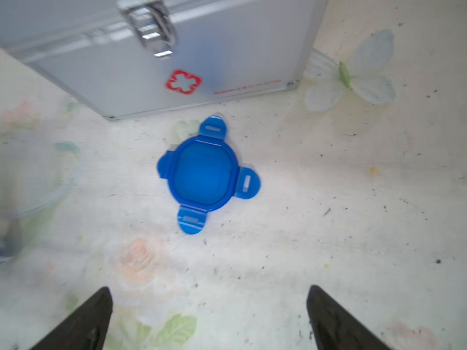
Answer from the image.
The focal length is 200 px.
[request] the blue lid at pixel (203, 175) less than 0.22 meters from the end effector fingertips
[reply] yes
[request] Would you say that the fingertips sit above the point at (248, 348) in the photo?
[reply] yes
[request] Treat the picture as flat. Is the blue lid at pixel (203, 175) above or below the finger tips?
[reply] above
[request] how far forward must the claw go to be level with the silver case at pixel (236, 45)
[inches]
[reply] 5.5 inches
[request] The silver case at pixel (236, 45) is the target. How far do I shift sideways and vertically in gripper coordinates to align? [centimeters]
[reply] right 2.3 centimeters / up 11.1 centimeters
